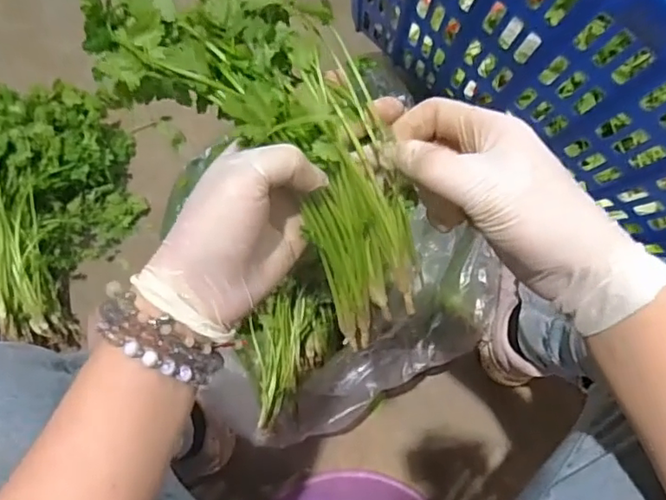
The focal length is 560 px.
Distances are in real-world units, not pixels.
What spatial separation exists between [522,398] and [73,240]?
2.124 feet

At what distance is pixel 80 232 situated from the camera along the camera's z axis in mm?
753

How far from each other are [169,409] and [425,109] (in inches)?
8.27

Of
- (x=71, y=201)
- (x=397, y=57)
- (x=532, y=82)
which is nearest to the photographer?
(x=532, y=82)

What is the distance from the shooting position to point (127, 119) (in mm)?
802

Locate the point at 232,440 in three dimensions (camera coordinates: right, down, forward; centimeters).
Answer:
(-13.0, 24.7, 73.1)

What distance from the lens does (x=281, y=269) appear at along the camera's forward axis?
32.6 centimetres

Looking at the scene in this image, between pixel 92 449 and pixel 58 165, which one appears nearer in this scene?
pixel 92 449

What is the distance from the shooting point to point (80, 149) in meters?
0.709

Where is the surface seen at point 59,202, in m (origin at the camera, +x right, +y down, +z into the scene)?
(-0.360, -0.063, 0.735)

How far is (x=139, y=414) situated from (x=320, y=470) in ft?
1.714

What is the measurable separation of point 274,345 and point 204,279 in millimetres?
422

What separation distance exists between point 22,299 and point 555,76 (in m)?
0.634

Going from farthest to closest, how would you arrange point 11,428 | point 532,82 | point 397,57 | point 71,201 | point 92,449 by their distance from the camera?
point 71,201
point 397,57
point 532,82
point 11,428
point 92,449

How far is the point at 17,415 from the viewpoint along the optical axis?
0.302m

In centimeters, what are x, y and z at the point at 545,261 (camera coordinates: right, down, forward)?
(10.5, 0.6, 28.3)

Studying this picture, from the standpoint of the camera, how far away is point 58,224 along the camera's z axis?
71.9 cm

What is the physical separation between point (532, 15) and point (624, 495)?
1.101ft

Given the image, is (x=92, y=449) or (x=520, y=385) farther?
(x=520, y=385)

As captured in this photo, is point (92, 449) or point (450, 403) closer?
point (92, 449)

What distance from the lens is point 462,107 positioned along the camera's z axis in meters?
0.309

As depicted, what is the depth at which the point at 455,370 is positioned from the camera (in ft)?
2.594

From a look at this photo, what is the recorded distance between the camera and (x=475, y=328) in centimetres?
73.3
